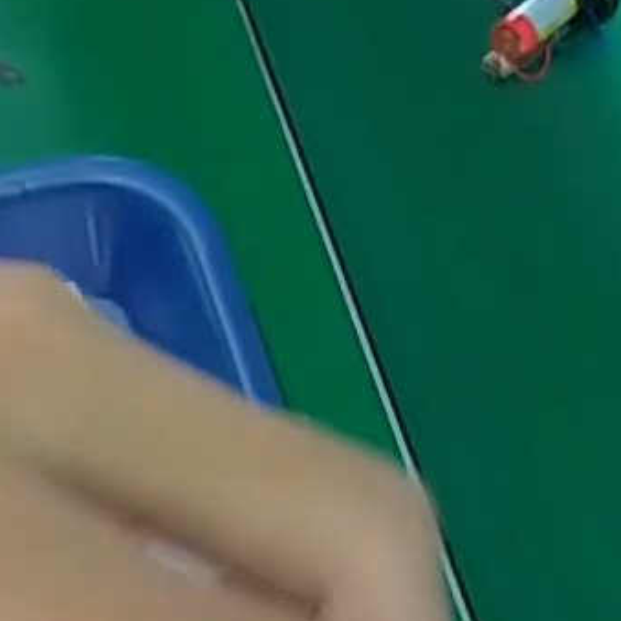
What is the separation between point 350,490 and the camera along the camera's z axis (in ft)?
0.37

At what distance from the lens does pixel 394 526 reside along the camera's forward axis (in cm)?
11.3

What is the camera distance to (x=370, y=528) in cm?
11.3

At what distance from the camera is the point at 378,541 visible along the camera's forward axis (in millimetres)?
113
